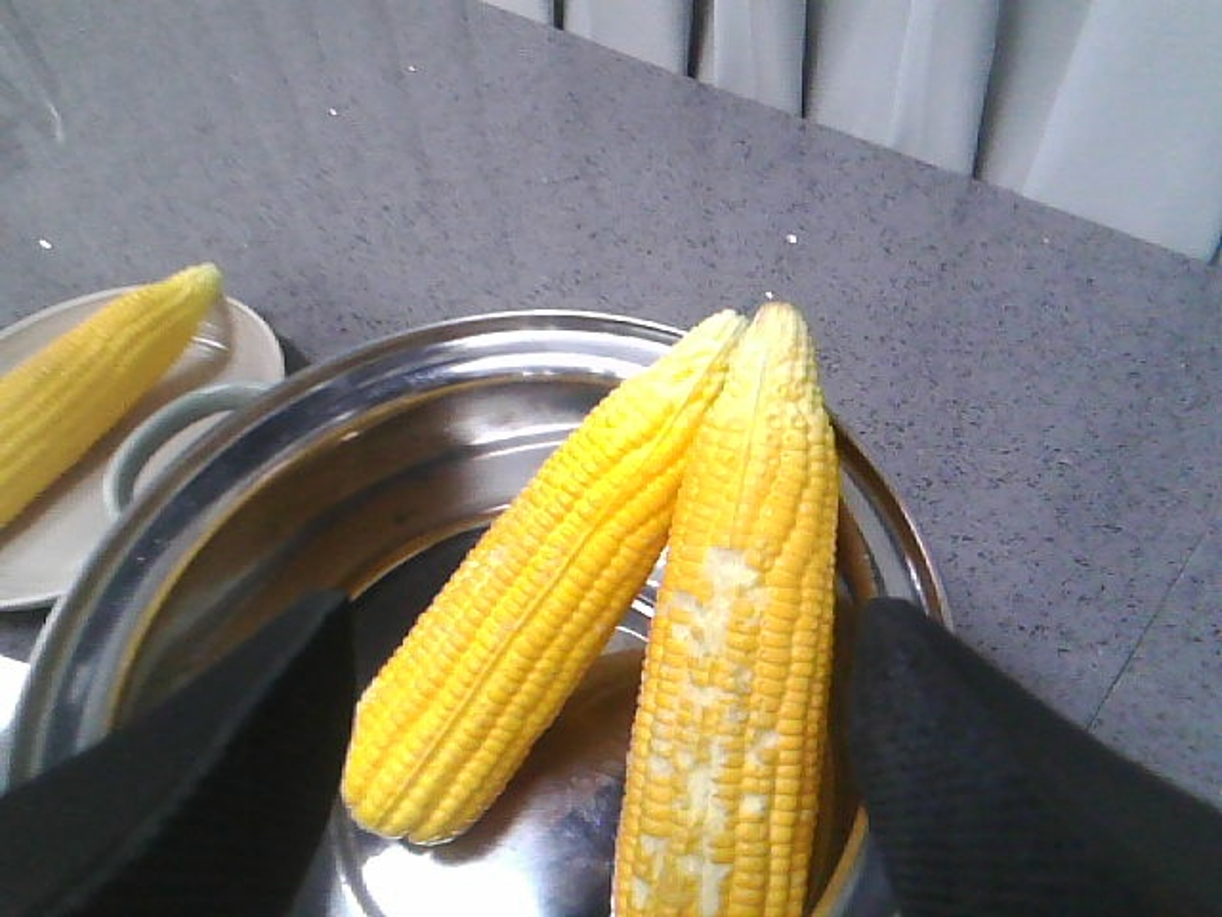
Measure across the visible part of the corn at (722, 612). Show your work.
Physical span ~ 4.4 cm
Opposite edges: (660, 605), (830, 626)
Span in pixels = sqrt((830 - 660)**2 + (626 - 605)**2) = 171 px
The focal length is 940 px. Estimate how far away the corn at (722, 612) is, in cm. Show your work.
Distance from the camera = focal length * physical span / span in pixels = 940 * 4.4 / 171 = 24.2 cm
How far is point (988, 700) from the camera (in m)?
0.092
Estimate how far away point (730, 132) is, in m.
0.613
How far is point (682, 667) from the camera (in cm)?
24.4
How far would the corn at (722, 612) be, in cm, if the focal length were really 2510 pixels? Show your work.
Distance from the camera = focal length * physical span / span in pixels = 2510 * 4.4 / 171 = 64.6 cm
